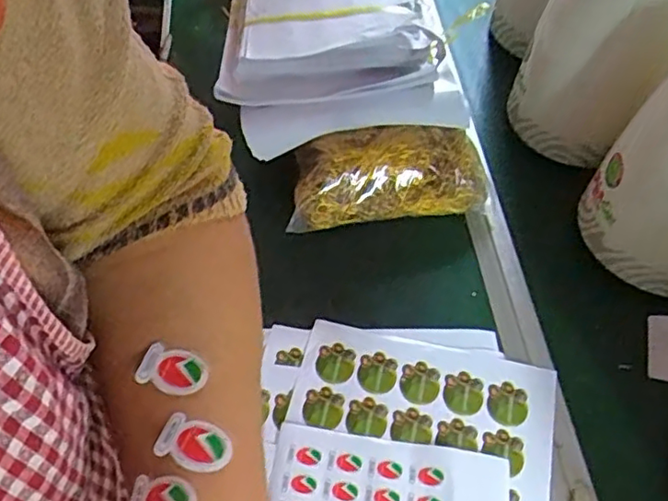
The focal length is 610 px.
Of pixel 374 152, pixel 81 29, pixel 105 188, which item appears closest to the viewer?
pixel 81 29

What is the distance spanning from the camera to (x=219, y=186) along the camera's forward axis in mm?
313

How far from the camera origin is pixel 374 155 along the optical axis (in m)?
0.584

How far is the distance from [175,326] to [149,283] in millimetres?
24

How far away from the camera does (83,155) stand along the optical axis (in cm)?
24.4

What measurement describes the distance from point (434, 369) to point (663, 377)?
0.182m

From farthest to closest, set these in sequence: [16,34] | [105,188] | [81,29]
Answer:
[105,188] → [81,29] → [16,34]

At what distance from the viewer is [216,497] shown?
0.777ft

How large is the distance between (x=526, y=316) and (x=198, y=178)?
0.380 m

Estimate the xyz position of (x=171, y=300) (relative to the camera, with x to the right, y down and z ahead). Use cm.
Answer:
(-7.7, 2.4, 29.1)

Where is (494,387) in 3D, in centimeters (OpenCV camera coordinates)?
(14.0, 11.9, 53.6)

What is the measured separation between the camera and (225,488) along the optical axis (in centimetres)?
24.0

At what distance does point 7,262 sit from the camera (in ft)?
0.652

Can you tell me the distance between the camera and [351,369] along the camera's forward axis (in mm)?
545

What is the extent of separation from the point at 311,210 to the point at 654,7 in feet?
1.188

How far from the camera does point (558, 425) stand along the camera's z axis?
520mm

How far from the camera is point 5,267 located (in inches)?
7.88

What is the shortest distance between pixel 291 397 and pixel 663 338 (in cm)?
30.9

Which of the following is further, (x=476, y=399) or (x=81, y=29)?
(x=476, y=399)

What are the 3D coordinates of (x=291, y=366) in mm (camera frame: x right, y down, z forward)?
(-38, 103, 548)

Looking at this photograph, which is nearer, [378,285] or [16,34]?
[16,34]

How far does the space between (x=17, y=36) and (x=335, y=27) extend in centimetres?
46.4

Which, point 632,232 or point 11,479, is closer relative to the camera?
point 11,479
